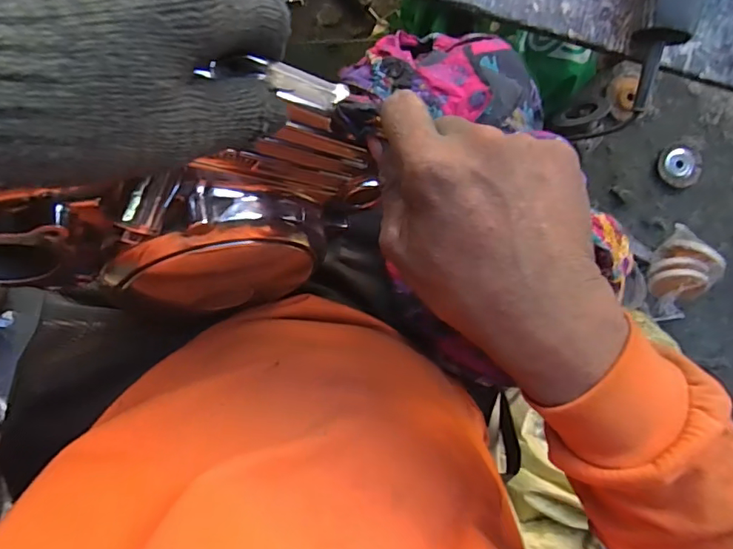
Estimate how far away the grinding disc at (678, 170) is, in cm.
94.9
